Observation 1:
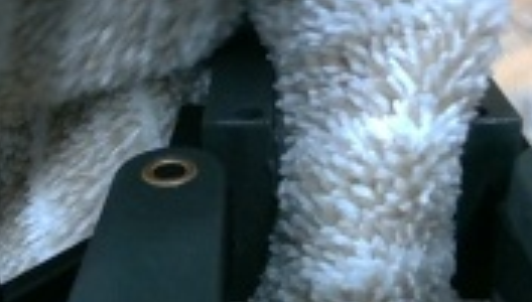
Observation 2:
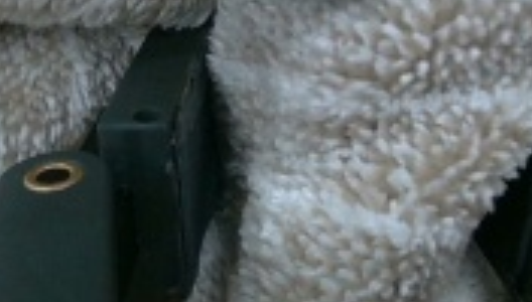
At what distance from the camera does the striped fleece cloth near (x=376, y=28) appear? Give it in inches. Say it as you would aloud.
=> three inches
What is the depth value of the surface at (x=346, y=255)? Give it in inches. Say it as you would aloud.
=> three inches
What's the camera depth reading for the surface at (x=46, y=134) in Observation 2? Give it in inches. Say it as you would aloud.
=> four inches
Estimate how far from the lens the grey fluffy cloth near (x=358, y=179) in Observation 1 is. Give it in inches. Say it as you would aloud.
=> three inches
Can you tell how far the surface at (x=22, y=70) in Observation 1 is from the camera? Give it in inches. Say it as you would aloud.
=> three inches
